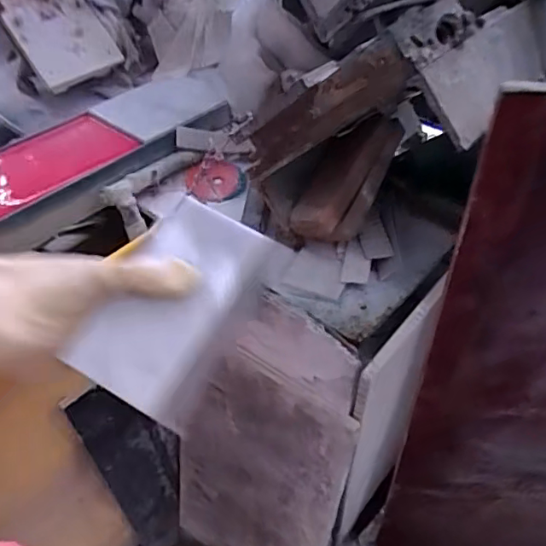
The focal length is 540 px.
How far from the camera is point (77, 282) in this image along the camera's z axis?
1.246 feet

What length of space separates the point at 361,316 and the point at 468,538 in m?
0.582

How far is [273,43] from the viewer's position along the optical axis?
0.740 m

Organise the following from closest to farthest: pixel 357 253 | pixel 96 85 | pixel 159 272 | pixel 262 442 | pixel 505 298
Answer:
pixel 159 272, pixel 505 298, pixel 357 253, pixel 262 442, pixel 96 85

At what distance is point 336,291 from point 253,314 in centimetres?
10.5

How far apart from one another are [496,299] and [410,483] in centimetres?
41.7

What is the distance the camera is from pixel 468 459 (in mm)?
807

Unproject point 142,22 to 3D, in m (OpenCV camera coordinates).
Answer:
(-0.206, -0.397, 0.859)

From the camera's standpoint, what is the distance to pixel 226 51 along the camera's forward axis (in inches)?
31.73

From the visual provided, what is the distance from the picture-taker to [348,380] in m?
0.641

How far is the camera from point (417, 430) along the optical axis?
0.777 m

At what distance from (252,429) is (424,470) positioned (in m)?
0.290

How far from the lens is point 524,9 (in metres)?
0.581

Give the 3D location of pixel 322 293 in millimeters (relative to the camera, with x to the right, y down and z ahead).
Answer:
(61, 24, 659)

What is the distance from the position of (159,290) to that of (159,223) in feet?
1.285

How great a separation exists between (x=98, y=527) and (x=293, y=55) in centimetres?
77.9

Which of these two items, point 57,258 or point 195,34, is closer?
point 57,258

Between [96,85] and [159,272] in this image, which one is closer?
[159,272]

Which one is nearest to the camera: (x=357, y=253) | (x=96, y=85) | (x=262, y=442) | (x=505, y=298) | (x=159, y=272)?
(x=159, y=272)

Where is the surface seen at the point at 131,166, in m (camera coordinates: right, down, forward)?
(-0.188, -0.141, 0.722)

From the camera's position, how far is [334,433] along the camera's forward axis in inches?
26.94

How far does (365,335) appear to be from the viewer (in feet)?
2.070

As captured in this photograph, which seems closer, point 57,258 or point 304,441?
point 57,258
